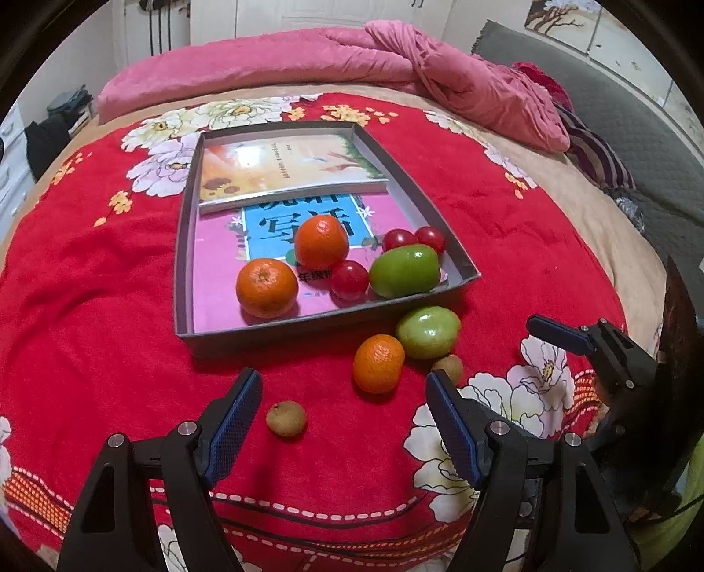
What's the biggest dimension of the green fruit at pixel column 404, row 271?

0.05 m

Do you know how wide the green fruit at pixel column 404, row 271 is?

0.03 m

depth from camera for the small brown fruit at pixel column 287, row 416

0.15 m

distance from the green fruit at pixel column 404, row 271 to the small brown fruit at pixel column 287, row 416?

0.12 m

